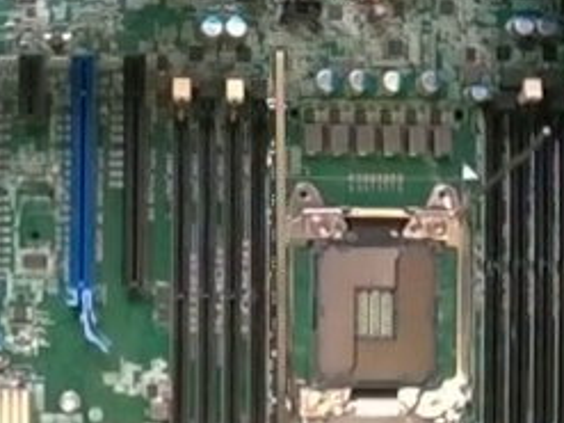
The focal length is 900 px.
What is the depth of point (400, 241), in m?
0.36
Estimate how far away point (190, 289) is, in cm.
35.7
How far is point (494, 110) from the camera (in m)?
0.36
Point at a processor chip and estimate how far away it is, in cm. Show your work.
Pixel: (375, 289)
Edges: (375, 245), (375, 389)
Size in pixels = 389 - 245 = 144 px
Real size ~ 5.7 cm
Depth = focal length * real size / size in pixels = 900 * 5.7 / 144 = 35.6 cm
